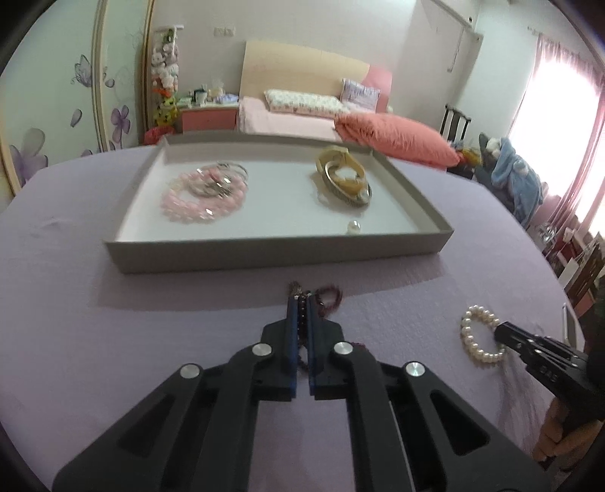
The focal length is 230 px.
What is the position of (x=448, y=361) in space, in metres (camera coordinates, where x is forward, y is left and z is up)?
(0.146, -0.121, -0.095)

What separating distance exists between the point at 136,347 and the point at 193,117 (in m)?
1.88

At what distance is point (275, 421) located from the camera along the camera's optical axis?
0.10 m

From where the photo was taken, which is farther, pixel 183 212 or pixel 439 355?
pixel 183 212

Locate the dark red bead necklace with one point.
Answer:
(329, 299)

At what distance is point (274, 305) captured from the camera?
160mm

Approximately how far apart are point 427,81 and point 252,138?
9.401 feet

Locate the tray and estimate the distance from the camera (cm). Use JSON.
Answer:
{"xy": [280, 257], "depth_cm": 17.4}

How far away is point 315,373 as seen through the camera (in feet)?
0.23

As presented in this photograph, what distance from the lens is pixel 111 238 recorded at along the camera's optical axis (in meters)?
0.13

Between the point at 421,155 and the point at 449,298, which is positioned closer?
the point at 449,298

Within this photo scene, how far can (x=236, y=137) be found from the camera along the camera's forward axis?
0.946 feet

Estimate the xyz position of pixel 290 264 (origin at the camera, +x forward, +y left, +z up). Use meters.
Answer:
(0.184, 0.009, -0.014)

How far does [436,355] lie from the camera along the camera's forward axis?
150mm

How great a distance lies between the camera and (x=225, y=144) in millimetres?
288

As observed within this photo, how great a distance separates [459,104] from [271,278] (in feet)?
11.10

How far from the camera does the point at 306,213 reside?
23.9 cm

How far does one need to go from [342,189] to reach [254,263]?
0.14 m

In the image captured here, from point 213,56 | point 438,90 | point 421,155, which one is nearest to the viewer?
point 421,155
